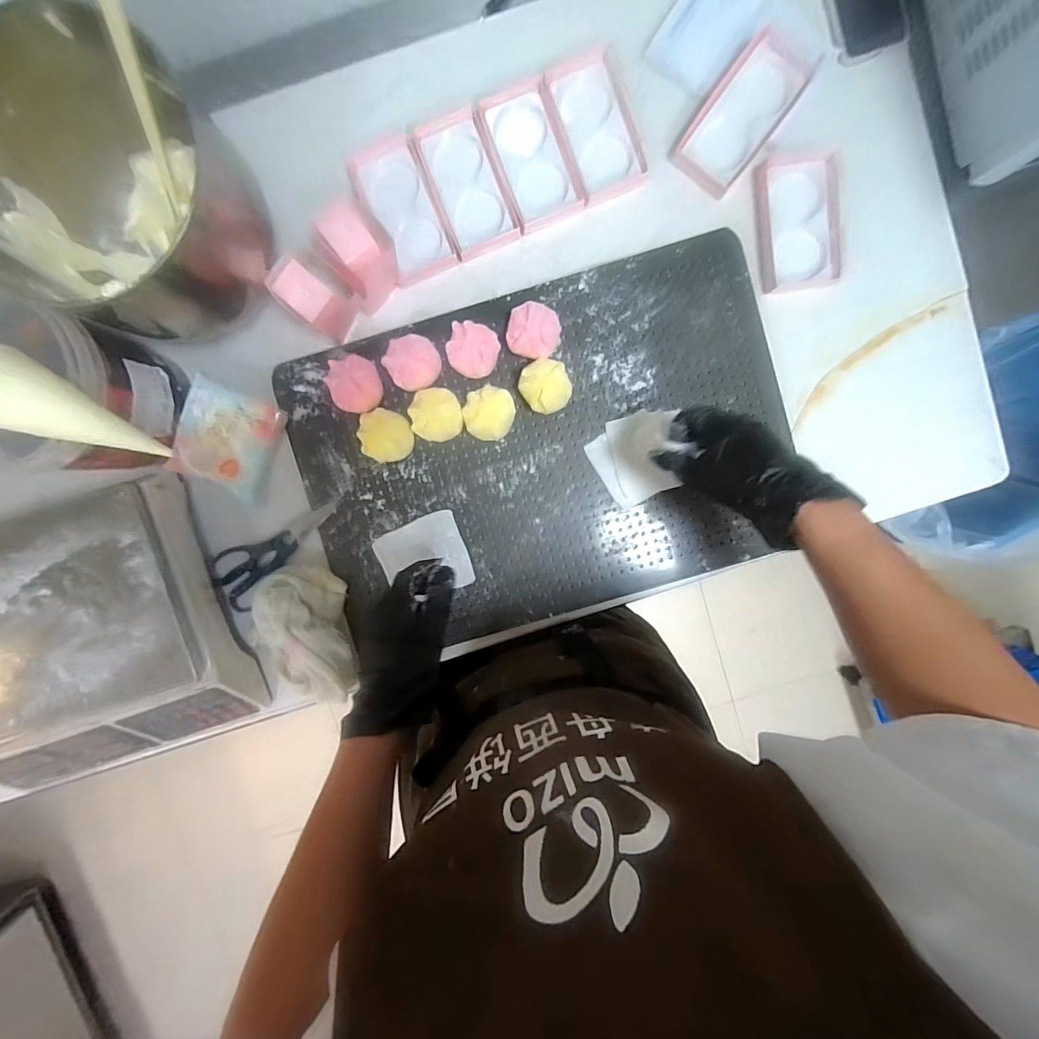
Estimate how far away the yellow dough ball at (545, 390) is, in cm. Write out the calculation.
Edges: (545, 358), (545, 415)
Real size ≈ 6.9 cm
Size in pixels = 415 − 358 = 57 px
Focal length ≈ 470 px
Depth = focal length × real size ÷ size in pixels = 470 × 6.9 ÷ 57 = 56.9 cm
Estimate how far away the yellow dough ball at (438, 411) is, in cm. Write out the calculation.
Edges: (407, 413), (462, 413)
Real size ≈ 6.7 cm
Size in pixels = 462 − 407 = 55 px
Depth = focal length × real size ÷ size in pixels = 470 × 6.7 ÷ 55 = 57.3 cm
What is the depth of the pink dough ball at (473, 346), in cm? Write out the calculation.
Edges: (473, 321), (473, 380)
Real size ≈ 7.0 cm
Size in pixels = 380 − 321 = 59 px
Depth = focal length × real size ÷ size in pixels = 470 × 7.0 ÷ 59 = 55.8 cm
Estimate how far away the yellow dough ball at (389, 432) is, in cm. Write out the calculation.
Edges: (356, 435), (414, 435)
Real size ≈ 6.9 cm
Size in pixels = 414 − 356 = 58 px
Depth = focal length × real size ÷ size in pixels = 470 × 6.9 ÷ 58 = 55.9 cm
